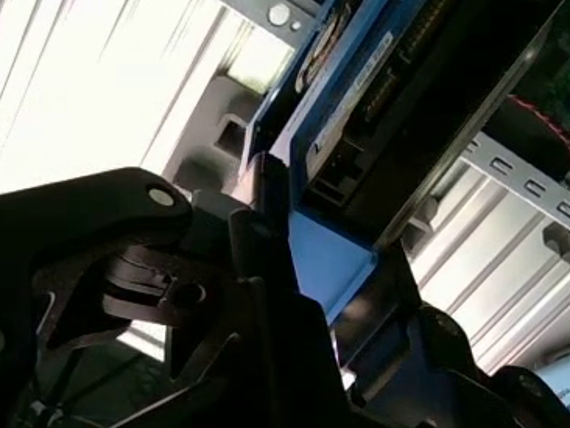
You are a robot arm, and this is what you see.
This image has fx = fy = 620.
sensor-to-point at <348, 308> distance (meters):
0.148
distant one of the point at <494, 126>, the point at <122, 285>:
point at <494, 126>
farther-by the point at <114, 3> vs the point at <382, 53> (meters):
0.303
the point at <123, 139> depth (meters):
0.494
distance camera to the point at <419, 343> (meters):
0.119
